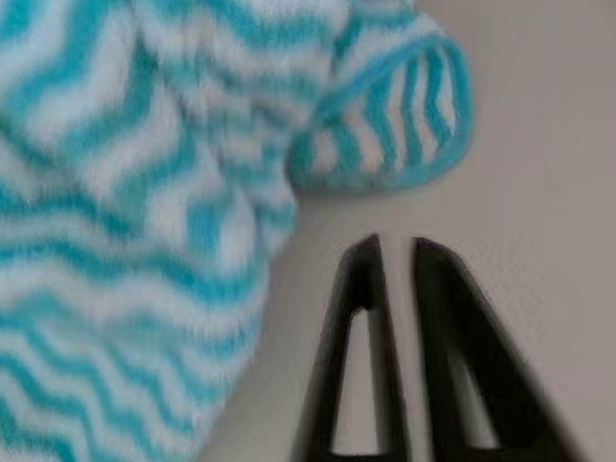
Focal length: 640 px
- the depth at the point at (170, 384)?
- 0.182 m, roughly.
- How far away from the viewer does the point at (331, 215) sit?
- It's 0.261 m away.
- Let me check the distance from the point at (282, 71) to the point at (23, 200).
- Just about 0.081 m.
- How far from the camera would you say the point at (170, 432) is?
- It's about 0.188 m away.
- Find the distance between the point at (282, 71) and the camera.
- Roughly 0.179 m.
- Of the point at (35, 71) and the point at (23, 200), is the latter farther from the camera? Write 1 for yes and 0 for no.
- 1
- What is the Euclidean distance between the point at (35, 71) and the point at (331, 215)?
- Around 0.131 m.
